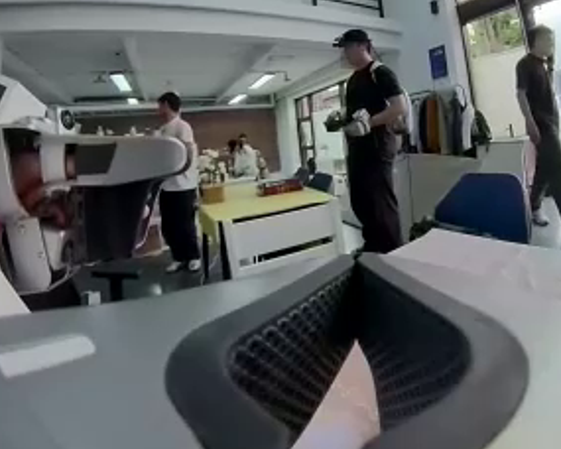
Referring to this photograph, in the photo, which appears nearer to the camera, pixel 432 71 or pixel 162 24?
pixel 162 24

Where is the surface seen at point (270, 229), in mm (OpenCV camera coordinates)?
(-29, 15, 927)

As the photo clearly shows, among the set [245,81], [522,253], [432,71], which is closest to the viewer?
[522,253]

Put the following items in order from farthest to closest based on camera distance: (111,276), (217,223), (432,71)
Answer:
1. (432,71)
2. (217,223)
3. (111,276)

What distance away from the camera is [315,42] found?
10.996ft

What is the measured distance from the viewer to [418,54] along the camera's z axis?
348.8cm

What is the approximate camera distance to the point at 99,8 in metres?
2.48

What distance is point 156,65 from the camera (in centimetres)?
477.7

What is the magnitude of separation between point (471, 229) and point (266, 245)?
752 mm

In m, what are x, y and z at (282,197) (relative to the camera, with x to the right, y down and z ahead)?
(0.009, -0.153, 1.811)

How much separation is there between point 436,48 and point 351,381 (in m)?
4.28

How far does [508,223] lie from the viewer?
3.053 ft

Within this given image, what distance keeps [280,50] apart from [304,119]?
6.655 feet

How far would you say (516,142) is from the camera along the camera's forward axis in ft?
8.22

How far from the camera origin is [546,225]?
2.19 m

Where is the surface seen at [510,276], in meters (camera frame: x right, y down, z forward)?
(0.431, 0.136, 0.497)

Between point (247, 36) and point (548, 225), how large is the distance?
12.752 feet

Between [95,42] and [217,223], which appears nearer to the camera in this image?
[217,223]

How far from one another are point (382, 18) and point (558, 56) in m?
2.57

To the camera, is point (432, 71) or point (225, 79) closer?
point (432, 71)

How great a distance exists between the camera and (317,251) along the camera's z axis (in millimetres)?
985

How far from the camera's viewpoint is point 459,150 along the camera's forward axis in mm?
3003

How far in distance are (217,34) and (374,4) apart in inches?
107.88
